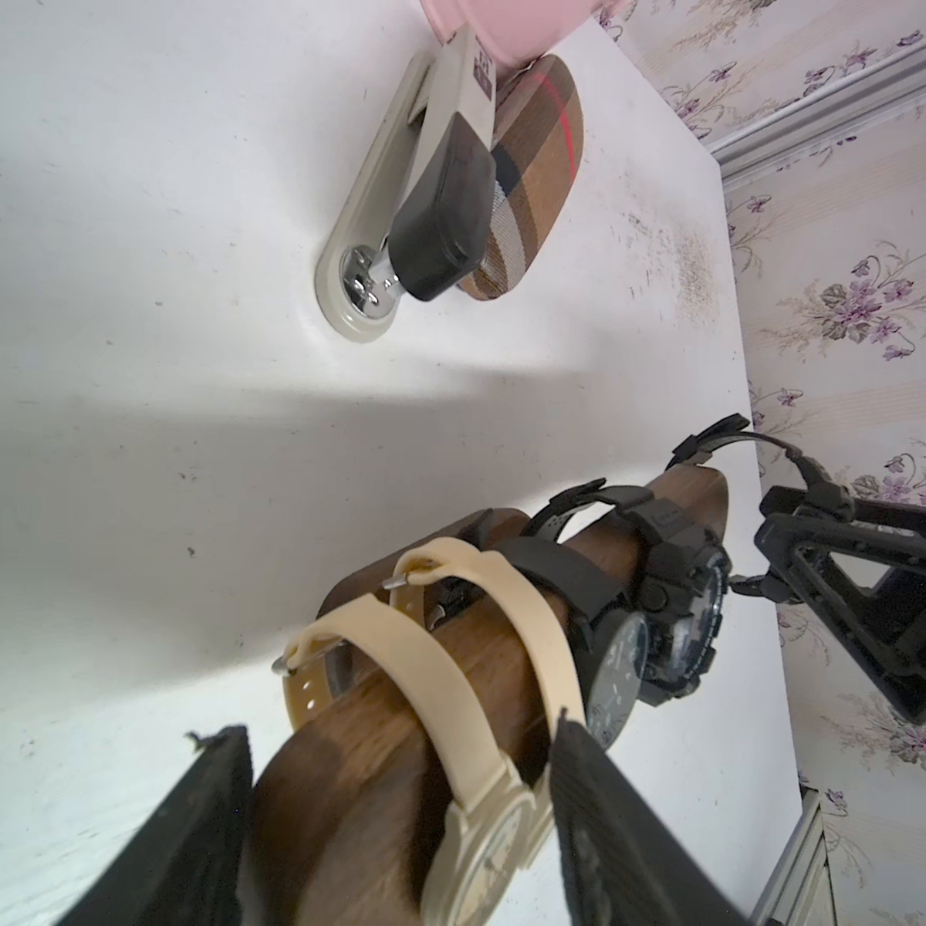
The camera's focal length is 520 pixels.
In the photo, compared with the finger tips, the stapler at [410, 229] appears higher.
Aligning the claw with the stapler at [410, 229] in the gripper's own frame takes 0.2 centimetres right and 7.3 centimetres up.
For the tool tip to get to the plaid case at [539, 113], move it 6.8 centimetres right, 11.4 centimetres up and 24.3 centimetres forward.
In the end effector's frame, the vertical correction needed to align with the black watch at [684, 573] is 2.4 centimetres down.
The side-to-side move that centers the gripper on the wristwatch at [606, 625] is 5.6 centimetres right.
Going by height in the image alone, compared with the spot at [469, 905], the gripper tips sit higher.
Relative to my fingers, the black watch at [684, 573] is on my right.
